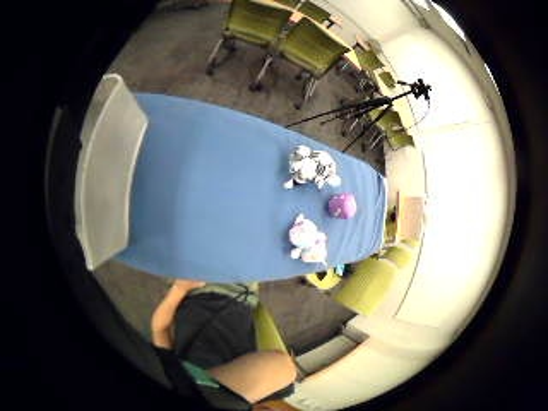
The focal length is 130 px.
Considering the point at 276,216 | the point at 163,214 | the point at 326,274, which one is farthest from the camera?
the point at 326,274

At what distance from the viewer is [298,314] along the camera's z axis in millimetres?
1407

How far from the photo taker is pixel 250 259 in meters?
0.328

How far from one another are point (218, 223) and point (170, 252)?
0.145 m

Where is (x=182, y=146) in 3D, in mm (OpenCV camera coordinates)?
(-226, -121, 246)

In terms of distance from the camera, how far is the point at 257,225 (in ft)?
1.094

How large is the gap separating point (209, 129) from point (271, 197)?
0.242 m

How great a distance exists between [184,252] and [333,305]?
7.972 ft

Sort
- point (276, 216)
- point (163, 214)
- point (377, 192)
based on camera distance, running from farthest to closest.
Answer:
point (377, 192) > point (276, 216) > point (163, 214)

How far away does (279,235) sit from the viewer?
0.363 metres

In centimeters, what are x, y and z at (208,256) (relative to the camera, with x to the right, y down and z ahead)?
(-17.4, 14.5, 27.8)

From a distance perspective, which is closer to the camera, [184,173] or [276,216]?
[184,173]

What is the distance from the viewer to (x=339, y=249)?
1.600 ft

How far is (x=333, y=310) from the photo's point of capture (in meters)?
1.630

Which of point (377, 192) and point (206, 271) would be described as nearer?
point (206, 271)

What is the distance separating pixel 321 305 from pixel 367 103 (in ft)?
8.073

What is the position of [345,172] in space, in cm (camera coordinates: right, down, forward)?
(27.9, -10.7, 49.7)

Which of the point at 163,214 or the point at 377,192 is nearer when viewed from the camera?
the point at 163,214

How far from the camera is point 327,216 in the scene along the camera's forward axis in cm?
44.9

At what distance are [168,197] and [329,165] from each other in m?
0.415

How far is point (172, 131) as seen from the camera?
228mm

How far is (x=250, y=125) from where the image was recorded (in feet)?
1.052

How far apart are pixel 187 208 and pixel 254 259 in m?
0.218
